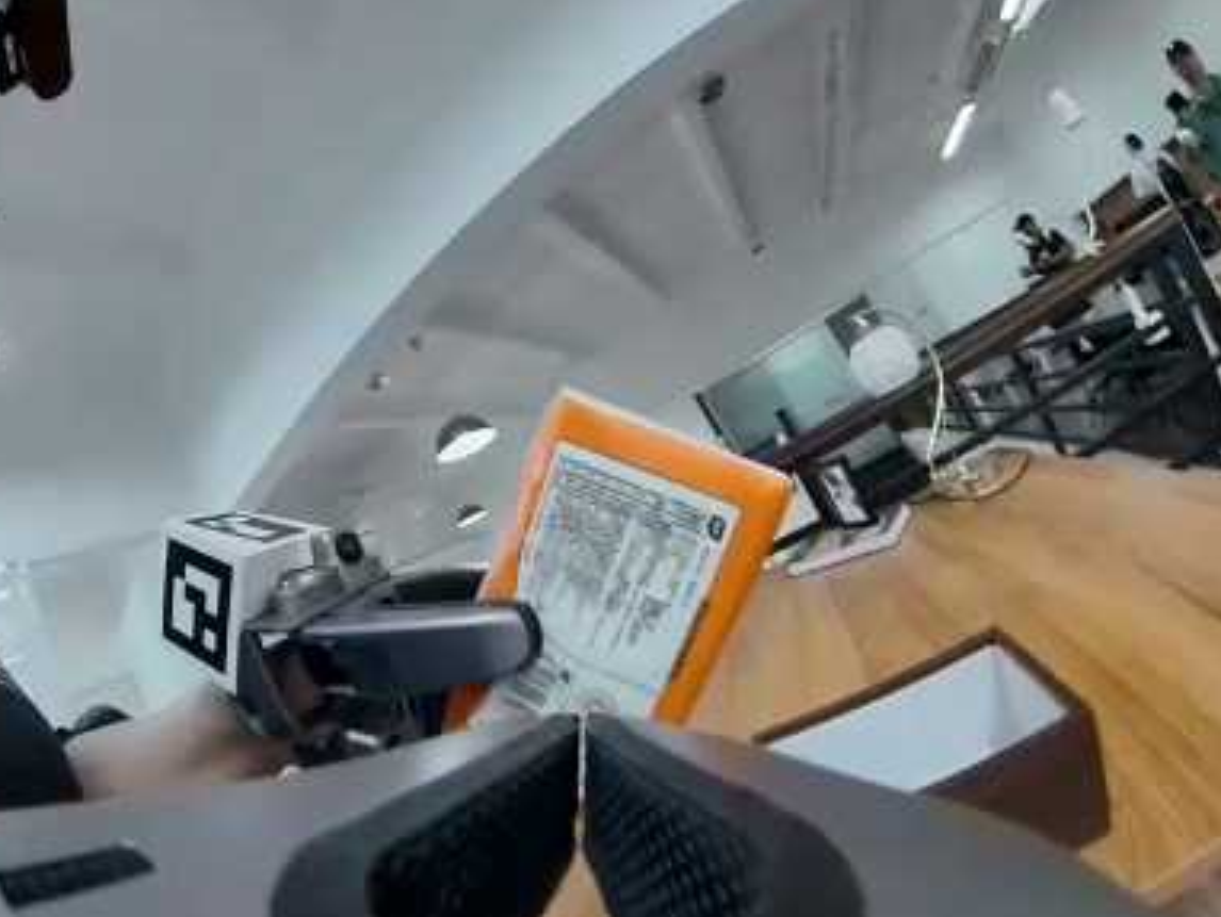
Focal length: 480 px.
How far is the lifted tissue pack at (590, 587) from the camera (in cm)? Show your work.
True size ≈ 9.0 cm
Edges: (501, 554), (728, 639)
Size in pixels = sqrt((728 - 501)^2 + (639 - 554)^2) = 242 px
Depth = focal length * true size / size in pixels = 480 * 9.0 / 242 = 17.9 cm
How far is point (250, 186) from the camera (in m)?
2.017
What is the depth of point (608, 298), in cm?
586.2
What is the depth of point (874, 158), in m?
4.655
